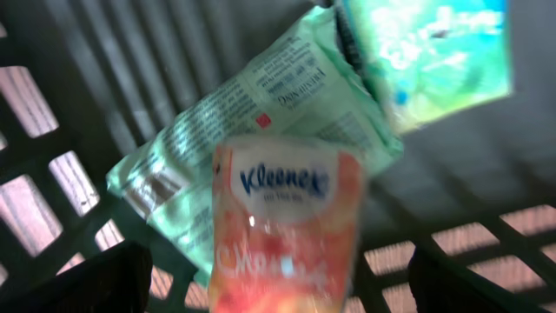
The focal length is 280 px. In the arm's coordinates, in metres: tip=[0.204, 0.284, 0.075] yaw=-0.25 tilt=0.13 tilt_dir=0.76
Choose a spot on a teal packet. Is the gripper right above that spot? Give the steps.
Teal packet: at (431, 43)
Spot straight below the gripper: (276, 256)
Offset right in the image ≈ 0.058 m
Offset up in the image ≈ 0.069 m
Image right, in the arm's axes = (cos(yaw), sin(yaw)) = (cos(-0.25), sin(-0.25)) = (0.969, -0.247)
Image up, in the arm's axes = (-sin(yaw), cos(yaw)) = (0.247, 0.969)
Move = offset right × image right + offset up × image up = 0.058 × (0.969, -0.247) + 0.069 × (0.247, 0.969) = (0.073, 0.053) m
Goal = tip + move = (0.204, 0.284) + (0.073, 0.053) = (0.277, 0.337) m
Length of the move = √(0.073² + 0.053²) = 0.090 m
Lined up (within 0.02 m)? 0.090 ≥ 0.02, so no
